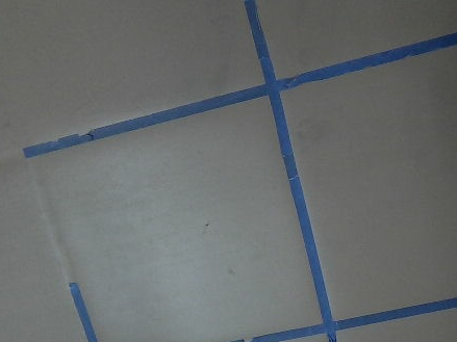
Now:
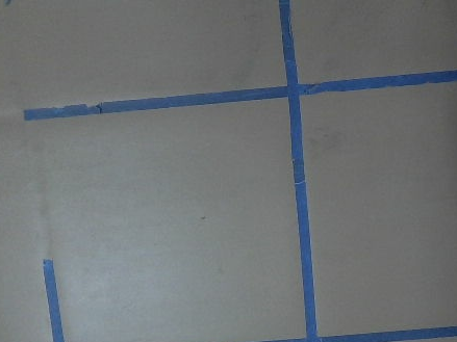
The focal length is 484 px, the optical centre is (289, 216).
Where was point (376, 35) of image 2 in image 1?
[347, 16]
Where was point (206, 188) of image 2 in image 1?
[204, 196]
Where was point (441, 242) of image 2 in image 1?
[444, 216]
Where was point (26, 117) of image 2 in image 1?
[26, 155]
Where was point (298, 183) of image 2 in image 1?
[292, 178]
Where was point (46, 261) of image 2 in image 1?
[71, 284]
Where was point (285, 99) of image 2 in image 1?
[266, 97]
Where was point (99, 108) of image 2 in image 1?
[90, 136]
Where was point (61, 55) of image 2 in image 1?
[45, 90]
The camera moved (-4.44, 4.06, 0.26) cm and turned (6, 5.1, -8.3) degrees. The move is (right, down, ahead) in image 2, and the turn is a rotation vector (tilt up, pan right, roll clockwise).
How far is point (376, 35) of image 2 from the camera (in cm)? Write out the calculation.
Match in image 1: (347, 16)
Lens distortion: small
Without the rotation = (347, 16) rotated by (-6, -5.1, 8.3) degrees = (326, 81)
Parallax in x = 326 - 376 = -50 px
Pixels from centre = 326 - 289 = 37 px
Depth = (focal length * move right - pixels from centre * move ahead) / parallax = (484 * (-4.44) - 37 * 0.26) / (-50) = (-2148.96 - 9.62) / (-50) = -2158.58 / (-50) = 43.2 cm
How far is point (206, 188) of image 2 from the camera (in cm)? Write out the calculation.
Match in image 1: (204, 196)
Lens distortion: small
Without the rotation = (204, 196) rotated by (-6, -5.1, 8.3) degrees = (159, 231)
Parallax in x = 159 - 206 = -47 px
Pixels from centre = 159 - 289 = -130 px
Depth = (focal length * move right - pixels from centre * move ahead) / parallax = (484 * (-4.44) - (-130) * 0.26) / (-47) = (-2148.96 - (-33.8)) / (-47) = -2115.16 / (-47) = 45.0 cm
